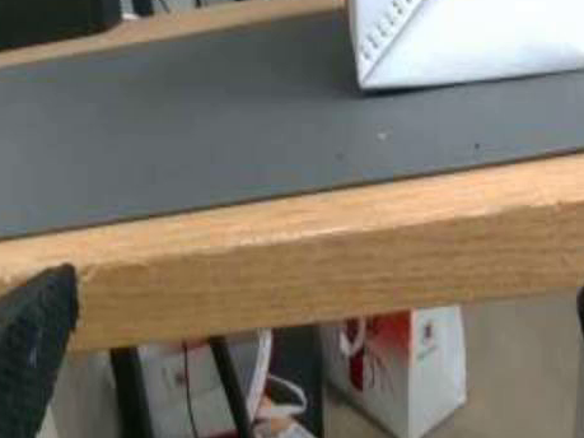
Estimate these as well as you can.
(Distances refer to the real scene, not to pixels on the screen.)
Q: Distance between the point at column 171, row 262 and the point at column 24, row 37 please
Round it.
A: 62 cm
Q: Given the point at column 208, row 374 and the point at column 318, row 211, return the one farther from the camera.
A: the point at column 208, row 374
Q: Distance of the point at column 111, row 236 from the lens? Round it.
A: 20 cm
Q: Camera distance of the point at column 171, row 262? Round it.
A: 18 cm
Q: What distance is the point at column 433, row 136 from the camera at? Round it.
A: 23 cm
